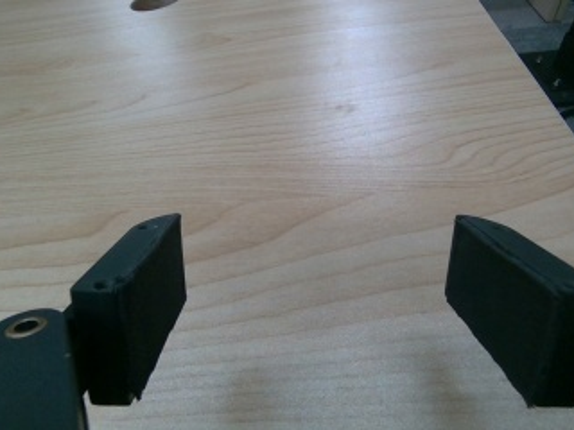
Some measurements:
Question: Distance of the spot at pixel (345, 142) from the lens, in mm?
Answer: Roughly 185 millimetres.

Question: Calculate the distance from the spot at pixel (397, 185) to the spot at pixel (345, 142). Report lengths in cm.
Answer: Roughly 3.6 centimetres.

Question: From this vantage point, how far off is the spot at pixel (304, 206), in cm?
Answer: Roughly 16.3 centimetres.

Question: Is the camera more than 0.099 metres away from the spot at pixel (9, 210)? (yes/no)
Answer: Yes.

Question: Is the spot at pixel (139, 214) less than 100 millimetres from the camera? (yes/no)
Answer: No.

